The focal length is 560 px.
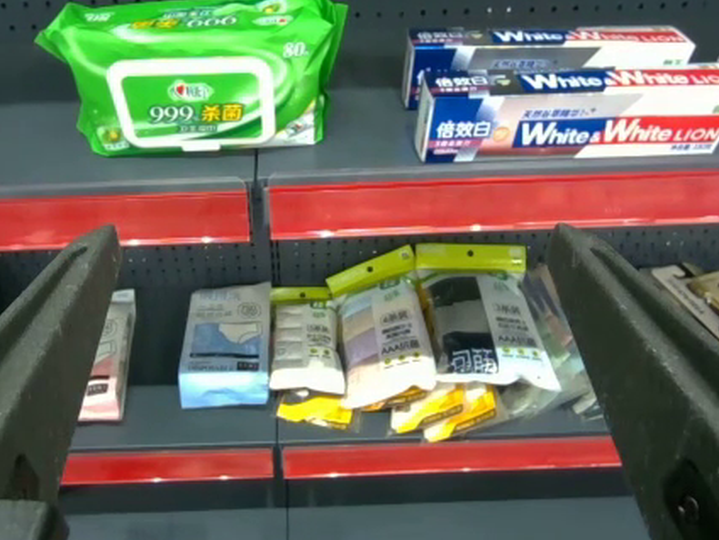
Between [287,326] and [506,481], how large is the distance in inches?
21.01

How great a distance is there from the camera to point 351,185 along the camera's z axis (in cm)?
42.0

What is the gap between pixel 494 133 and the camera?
428mm

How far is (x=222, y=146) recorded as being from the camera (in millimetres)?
429

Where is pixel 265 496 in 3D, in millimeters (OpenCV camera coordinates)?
(-173, 411, 1003)

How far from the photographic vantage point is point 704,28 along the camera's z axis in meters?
0.671

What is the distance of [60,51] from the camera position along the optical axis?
37.9 centimetres

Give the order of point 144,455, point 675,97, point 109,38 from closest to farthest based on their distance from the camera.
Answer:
point 109,38 → point 675,97 → point 144,455

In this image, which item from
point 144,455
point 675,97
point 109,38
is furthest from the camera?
point 144,455

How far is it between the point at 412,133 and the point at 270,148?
119 millimetres

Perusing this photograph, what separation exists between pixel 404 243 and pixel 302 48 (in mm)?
519

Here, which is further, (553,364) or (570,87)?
(553,364)

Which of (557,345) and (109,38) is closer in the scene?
(109,38)

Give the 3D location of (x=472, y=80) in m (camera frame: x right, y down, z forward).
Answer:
(0.080, -0.138, 0.421)

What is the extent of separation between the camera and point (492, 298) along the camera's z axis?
793 millimetres

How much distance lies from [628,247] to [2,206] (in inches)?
35.03

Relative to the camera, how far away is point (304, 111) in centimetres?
42.1

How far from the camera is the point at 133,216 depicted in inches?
15.93

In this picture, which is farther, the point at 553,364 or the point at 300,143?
the point at 553,364

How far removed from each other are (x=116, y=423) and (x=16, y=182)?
1.399 feet

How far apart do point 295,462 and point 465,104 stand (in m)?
0.510

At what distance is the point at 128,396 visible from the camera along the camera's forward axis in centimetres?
75.0

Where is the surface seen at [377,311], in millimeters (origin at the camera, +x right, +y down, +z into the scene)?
(22, 60, 809)
